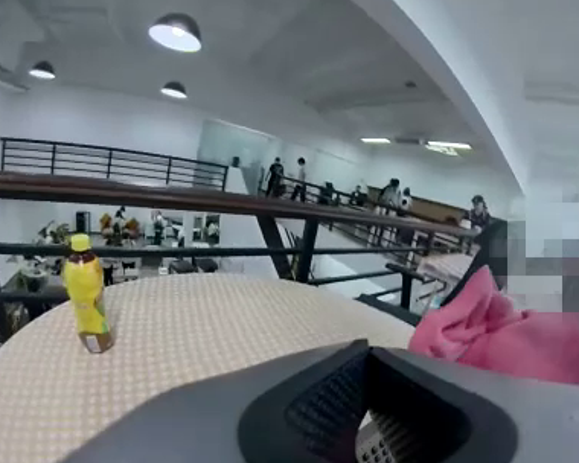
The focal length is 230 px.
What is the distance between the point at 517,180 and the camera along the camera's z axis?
10.438 feet

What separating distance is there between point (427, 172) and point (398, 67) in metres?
3.77

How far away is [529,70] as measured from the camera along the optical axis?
186.4cm

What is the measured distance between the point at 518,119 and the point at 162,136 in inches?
330.37

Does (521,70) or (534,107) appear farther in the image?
(534,107)

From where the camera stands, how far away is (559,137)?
8.901 ft

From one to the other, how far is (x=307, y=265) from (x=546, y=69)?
456.2cm

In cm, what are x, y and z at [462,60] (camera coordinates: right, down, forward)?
(141.9, -160.6, 138.0)

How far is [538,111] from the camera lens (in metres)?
2.52

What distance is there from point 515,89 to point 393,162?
4.38 metres

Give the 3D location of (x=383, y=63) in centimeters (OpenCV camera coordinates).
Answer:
(157.1, -329.1, 358.2)

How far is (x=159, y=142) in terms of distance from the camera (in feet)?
19.70

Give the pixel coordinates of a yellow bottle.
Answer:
(86, 293)

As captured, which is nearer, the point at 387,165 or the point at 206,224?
the point at 387,165

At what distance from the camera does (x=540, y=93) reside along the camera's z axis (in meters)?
2.11

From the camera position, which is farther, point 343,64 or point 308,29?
point 343,64

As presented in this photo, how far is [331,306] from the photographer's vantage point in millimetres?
682

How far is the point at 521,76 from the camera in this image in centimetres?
208.9
